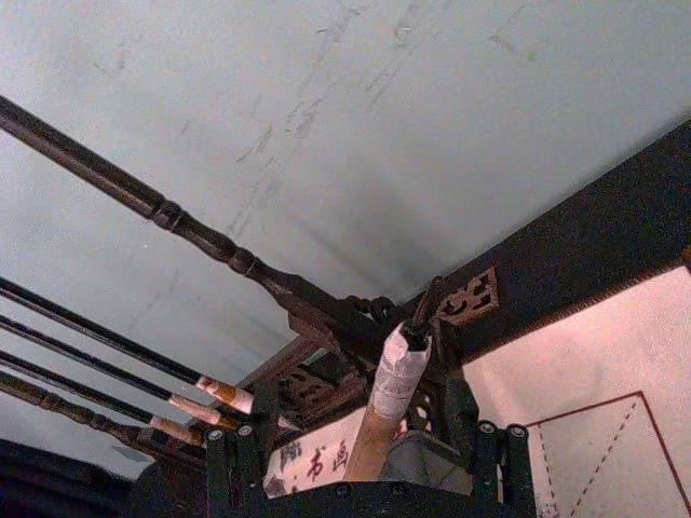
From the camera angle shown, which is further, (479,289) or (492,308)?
(479,289)

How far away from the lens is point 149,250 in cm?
38.8

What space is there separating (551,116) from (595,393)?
0.161m

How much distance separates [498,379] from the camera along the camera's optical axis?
250 mm

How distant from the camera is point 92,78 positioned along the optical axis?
0.274 meters

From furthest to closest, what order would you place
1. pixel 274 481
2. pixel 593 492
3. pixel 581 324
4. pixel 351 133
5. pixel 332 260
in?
pixel 274 481
pixel 332 260
pixel 351 133
pixel 581 324
pixel 593 492

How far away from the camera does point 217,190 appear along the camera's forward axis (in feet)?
1.075

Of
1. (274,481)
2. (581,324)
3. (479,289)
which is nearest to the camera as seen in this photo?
(581,324)

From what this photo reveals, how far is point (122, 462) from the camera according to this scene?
830 millimetres

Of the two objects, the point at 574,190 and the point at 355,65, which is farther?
the point at 574,190

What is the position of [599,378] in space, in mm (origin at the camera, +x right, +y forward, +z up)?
(123, 202, -57)

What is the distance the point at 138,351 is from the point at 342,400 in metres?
0.130

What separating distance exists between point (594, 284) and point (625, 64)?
0.402 feet

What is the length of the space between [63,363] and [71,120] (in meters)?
0.403

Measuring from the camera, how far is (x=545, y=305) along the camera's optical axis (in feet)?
0.825

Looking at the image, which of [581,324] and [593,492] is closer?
[593,492]

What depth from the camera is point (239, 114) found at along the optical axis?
28.1cm

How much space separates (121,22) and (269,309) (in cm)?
26.7

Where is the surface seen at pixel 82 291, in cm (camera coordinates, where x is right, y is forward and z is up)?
(-27.5, 44.5, -3.4)

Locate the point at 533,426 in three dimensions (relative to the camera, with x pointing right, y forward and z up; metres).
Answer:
(0.098, 0.217, -0.086)

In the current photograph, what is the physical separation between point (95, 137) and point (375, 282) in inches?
9.70

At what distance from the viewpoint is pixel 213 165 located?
0.312 metres

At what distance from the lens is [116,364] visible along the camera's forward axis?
1.793 feet
